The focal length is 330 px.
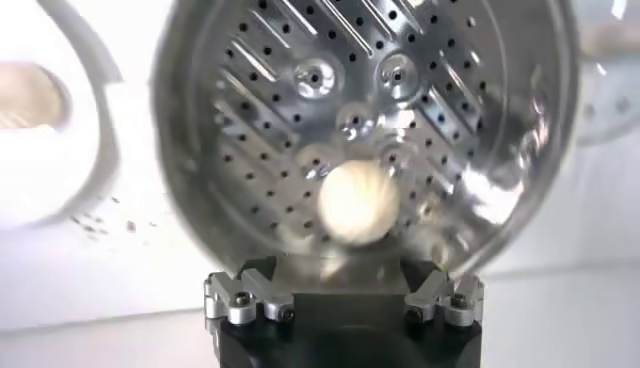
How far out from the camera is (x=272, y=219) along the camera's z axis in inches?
13.00

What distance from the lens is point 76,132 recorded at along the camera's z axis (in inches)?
15.77

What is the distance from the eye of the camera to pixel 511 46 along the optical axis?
281 millimetres

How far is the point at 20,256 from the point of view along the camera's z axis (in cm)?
45.0

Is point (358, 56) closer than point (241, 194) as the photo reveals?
Yes

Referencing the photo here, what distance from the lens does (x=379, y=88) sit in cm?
30.0

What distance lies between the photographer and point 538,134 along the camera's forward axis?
0.919 feet

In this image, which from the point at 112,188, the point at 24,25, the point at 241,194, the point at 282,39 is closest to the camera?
the point at 282,39

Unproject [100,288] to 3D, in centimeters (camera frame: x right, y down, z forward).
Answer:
(-33.3, 15.3, 48.4)

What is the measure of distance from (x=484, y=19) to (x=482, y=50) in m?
0.026

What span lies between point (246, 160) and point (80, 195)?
0.281 metres

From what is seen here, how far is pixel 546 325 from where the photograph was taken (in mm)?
429

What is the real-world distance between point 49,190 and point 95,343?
0.232 m

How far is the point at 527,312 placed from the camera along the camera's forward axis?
45.2 centimetres

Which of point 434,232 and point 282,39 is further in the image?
point 434,232

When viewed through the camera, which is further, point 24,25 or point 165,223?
point 165,223

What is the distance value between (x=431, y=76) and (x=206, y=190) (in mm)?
231

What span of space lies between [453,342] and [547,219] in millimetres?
514

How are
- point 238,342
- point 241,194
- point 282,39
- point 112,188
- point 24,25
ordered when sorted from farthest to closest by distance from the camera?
point 112,188, point 24,25, point 241,194, point 282,39, point 238,342

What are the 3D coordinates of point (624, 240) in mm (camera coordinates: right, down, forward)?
(513, 94, 554)

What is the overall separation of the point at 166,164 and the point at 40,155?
28.9 cm

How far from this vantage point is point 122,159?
42.5 centimetres

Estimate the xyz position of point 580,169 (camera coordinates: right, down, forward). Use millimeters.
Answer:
(408, -25, 516)
